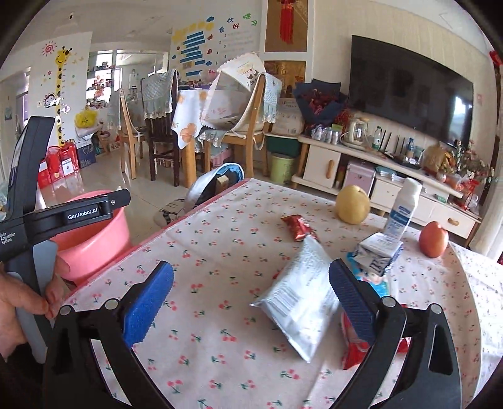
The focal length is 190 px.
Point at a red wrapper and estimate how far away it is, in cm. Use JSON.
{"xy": [299, 226], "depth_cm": 32.8}
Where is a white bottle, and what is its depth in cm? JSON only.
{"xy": [404, 204], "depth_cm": 28.8}
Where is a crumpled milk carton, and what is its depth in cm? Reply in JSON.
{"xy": [377, 249], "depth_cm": 21.8}
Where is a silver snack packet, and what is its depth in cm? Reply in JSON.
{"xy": [299, 302], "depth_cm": 18.2}
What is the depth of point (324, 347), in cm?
16.2
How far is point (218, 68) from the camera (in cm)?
100.6
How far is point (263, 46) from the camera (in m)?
1.394
